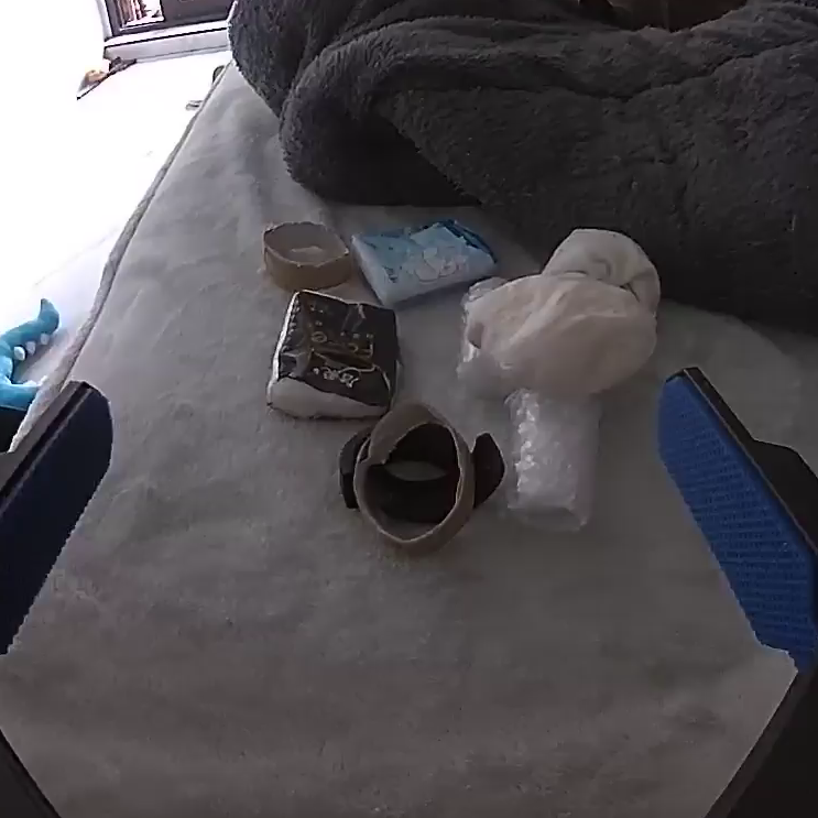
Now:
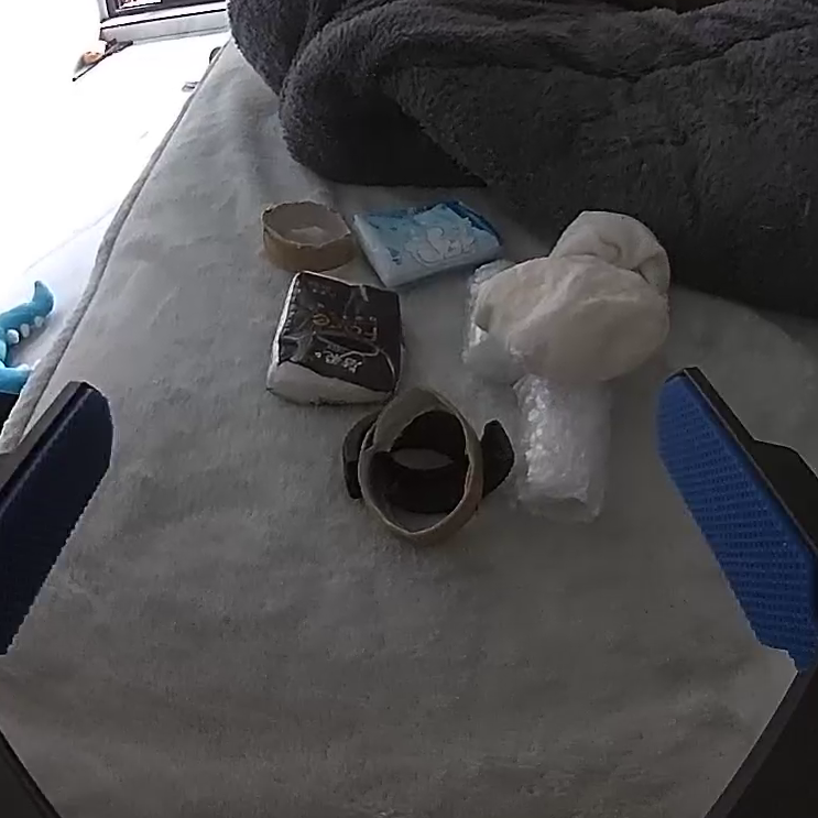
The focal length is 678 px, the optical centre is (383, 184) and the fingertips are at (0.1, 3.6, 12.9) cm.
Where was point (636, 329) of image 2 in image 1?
[624, 345]
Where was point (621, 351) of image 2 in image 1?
[609, 366]
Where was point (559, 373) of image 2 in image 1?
[549, 387]
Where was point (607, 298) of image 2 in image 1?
[595, 315]
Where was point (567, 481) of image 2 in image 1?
[555, 491]
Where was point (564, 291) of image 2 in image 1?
[552, 308]
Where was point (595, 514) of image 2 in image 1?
[582, 523]
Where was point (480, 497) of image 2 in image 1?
[471, 507]
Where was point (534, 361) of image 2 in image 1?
[524, 376]
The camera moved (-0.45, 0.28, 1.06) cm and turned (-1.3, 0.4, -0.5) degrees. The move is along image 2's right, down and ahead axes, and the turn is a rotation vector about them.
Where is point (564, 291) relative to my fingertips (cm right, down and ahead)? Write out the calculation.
Match in image 1: (552, 308)
Lens distortion: small
With the camera's turn undone = (552, 308) rotated by (1.3, -0.4, 0.5) degrees = (545, 293)
Shift in x = 545 − 564 = -19 px
Pixels from centre = 545 − 383 = 162 px
Depth = (focal length × move right − pixels from centre × move ahead) ÷ shift = (678 × (-0.45) − 162 × 1.06) ÷ (-19) = (-305.1 − 171.72) ÷ (-19) = -476.82 ÷ (-19) = 25.1 cm
Right of the camera ≈ 6.9 cm
Down from the camera ≈ 4.1 cm
From the fingertips = (right, down, depth) − fingertips = (6.9, 4.1, 25.1) − (0.1, 3.6, 12.9) = (6.8, 0.5, 12.2) cm
Would closing now pinch that exact spot? no
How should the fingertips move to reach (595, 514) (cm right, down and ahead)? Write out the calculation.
Match in image 1: (582, 523)
Lens distortion: large, but it has little effect on this depth
With the camera's turn undone = (582, 523) rotated by (1.3, -0.4, 0.5) degrees = (572, 505)
Shift in x = 572 − 595 = -23 px
Pixels from centre = 572 − 383 = 189 px
Depth = (focal length × move right − pixels from centre × move ahead) ÷ shift = (678 × (-0.45) − 189 × 1.06) ÷ (-23) = (-305.1 − 200.34) ÷ (-23) = -505.44 ÷ (-23) = 22.0 cm
Right of the camera ≈ 7.8 cm
Down from the camera ≈ 12.2 cm
From the fingertips = (right, down, depth) − fingertips = (7.8, 12.2, 22.0) − (0.1, 3.6, 12.9) = (7.7, 8.6, 9.1) cm
Would closing now pinch that exact spot? no
